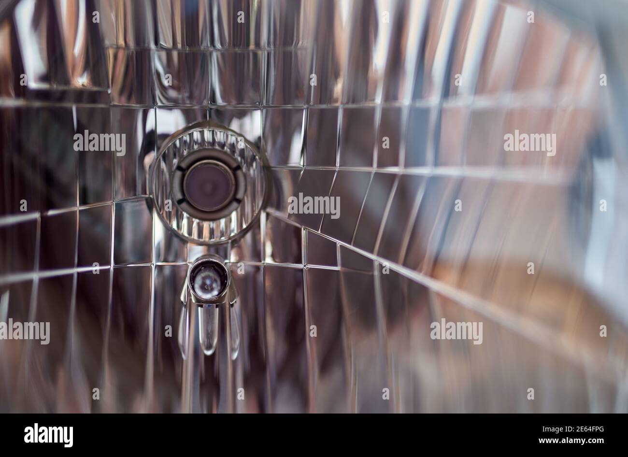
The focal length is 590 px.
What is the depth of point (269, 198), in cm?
20.7
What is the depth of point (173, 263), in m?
0.21
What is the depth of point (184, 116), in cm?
20.4
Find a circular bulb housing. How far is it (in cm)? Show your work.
Position in the image: (208, 184)
Endpoints: (172, 180), (245, 188)
Size in the image = √((245 - 172)² + (188 - 180)²) = 73 px
Actual size ≈ 2.6 cm
Depth = focal length × actual size / size in the image = 590 × 2.6 / 73 = 21.0 cm
